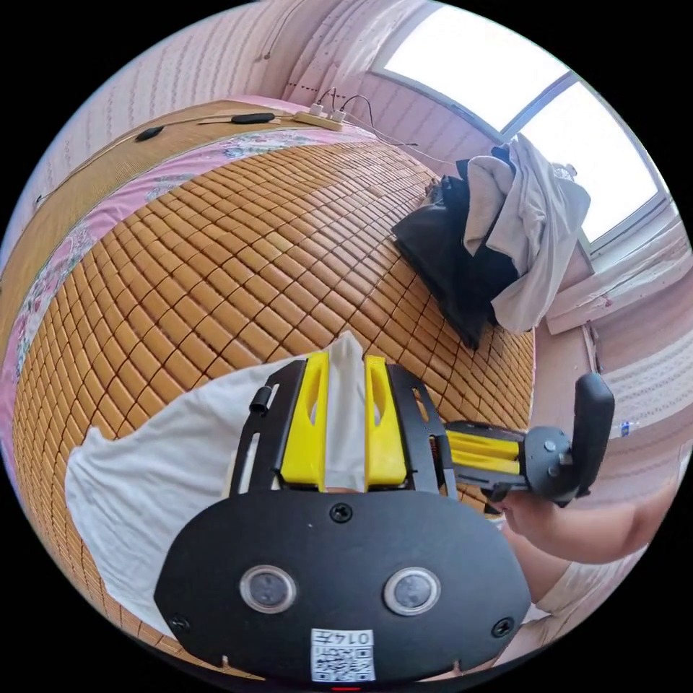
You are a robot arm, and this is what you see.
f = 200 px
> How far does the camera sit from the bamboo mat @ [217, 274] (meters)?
0.196
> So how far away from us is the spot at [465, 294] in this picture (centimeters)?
29.1
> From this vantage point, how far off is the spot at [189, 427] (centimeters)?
14.1
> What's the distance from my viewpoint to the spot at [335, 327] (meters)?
0.234
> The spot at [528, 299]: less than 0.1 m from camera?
No.
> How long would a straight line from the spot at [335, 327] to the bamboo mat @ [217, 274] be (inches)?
6.1
